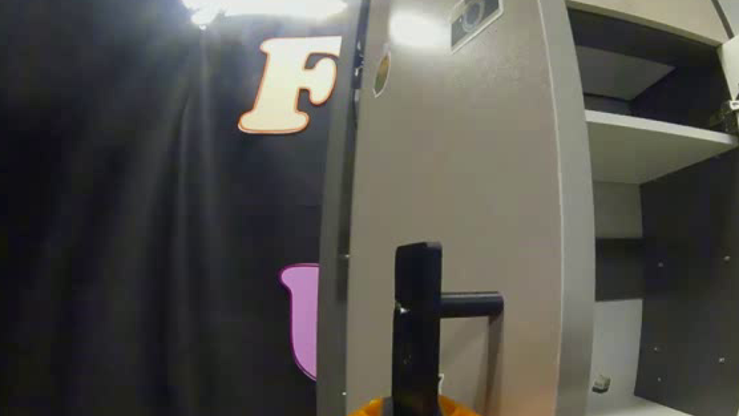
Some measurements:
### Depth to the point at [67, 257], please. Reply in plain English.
It's roughly 559 mm from the lens.

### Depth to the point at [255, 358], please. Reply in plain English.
It's roughly 802 mm from the lens.

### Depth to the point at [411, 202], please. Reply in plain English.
It's roughly 219 mm from the lens.

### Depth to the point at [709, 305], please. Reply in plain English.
It's roughly 445 mm from the lens.

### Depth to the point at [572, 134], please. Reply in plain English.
It's roughly 115 mm from the lens.

